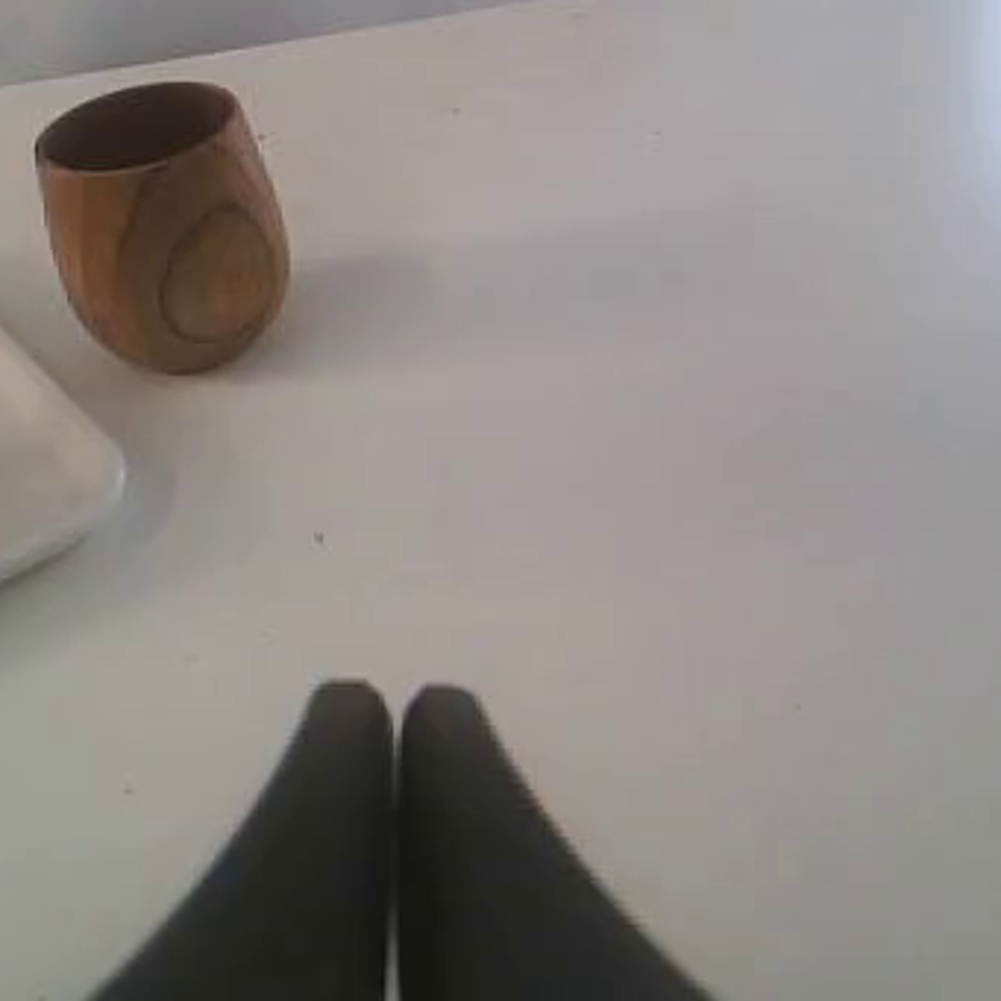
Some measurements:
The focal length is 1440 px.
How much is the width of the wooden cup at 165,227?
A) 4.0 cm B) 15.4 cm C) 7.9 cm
C

